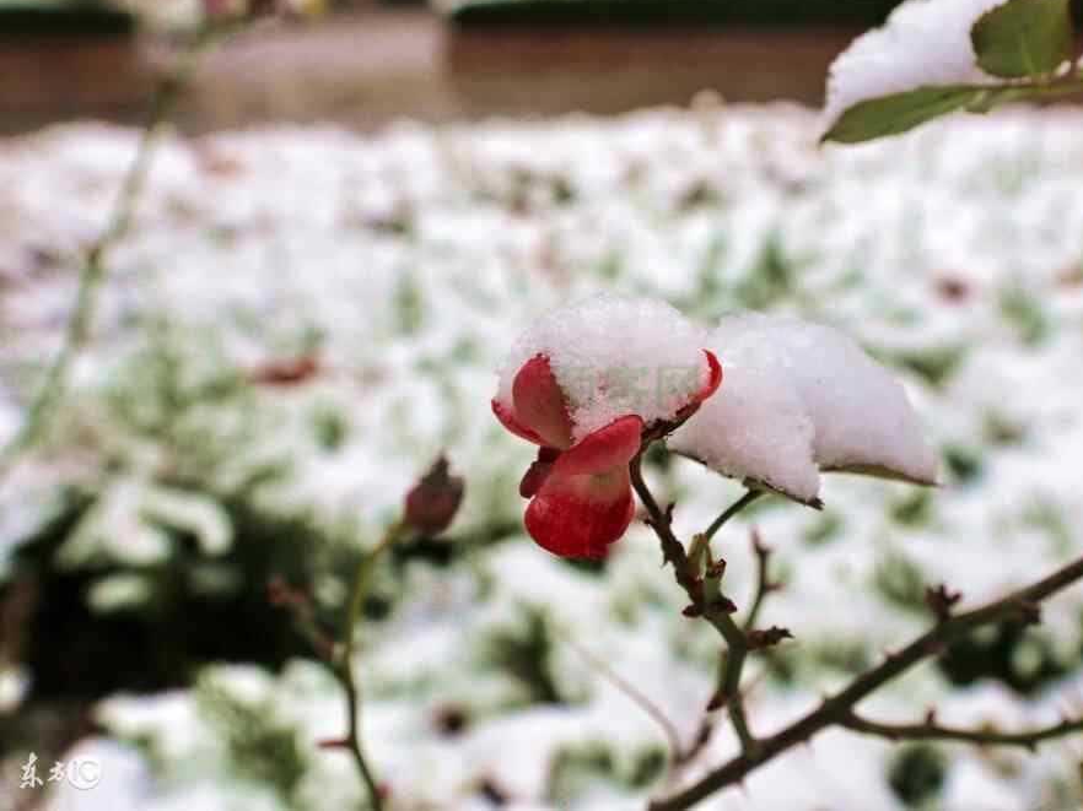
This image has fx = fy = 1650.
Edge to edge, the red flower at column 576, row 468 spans 3.7 cm.
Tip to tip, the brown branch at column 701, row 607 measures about 6.6 cm.
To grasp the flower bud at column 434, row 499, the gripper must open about 1.3 cm.
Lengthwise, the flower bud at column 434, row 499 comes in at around 2.0 cm.
